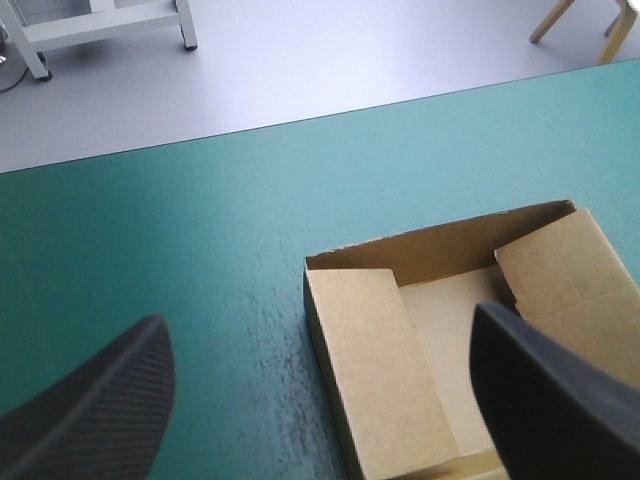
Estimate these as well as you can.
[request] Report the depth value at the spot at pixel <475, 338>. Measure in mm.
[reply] About 116 mm.
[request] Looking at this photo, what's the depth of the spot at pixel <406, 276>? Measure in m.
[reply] About 0.549 m.
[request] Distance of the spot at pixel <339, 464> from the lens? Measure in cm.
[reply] About 46.6 cm.
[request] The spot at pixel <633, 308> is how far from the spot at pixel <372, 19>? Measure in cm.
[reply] About 194.8 cm.
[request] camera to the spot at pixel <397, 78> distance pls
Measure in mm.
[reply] About 1943 mm.
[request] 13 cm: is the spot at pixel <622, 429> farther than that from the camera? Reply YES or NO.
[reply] NO.
